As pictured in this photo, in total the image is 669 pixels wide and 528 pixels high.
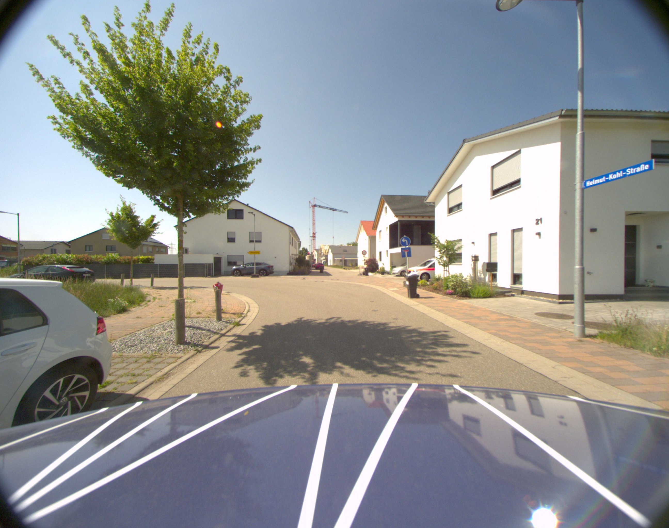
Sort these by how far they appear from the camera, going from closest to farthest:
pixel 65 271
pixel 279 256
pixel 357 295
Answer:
pixel 357 295 → pixel 65 271 → pixel 279 256

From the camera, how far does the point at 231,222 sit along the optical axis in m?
28.5

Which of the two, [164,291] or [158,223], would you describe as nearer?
[164,291]

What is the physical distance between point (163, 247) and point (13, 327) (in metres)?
78.7

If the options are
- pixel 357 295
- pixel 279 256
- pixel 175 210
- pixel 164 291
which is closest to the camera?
pixel 175 210

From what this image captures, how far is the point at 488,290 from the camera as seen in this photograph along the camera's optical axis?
930cm

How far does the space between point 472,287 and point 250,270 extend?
71.4ft

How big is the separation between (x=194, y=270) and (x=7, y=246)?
66.7 m

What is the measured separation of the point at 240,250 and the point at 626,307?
29868 mm

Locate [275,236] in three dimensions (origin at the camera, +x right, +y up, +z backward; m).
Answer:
(-7.49, 3.79, -29.02)

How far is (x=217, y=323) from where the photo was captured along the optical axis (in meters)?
6.18

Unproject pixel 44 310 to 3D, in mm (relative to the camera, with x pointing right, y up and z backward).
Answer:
(-2764, -414, -2227)

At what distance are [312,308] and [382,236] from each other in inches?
931

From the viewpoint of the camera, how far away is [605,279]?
7.49 m

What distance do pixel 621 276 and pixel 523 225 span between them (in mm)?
4314

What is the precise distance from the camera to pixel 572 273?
7473mm

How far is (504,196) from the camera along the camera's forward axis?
9.78m

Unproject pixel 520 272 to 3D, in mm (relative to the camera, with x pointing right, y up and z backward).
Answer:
(7196, -221, -9157)

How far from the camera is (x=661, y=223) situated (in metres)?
7.94

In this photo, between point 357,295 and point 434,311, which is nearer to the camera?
point 434,311

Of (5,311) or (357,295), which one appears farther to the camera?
(357,295)

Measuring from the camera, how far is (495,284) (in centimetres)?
905

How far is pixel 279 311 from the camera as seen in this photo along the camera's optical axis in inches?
335
